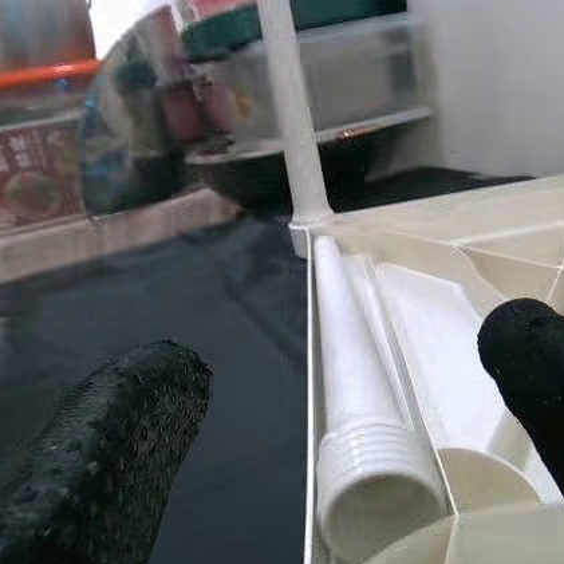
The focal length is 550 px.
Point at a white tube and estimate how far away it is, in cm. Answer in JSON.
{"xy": [311, 205], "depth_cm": 57.1}
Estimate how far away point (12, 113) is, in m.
0.928
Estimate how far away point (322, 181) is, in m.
0.571
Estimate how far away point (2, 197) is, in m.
0.948
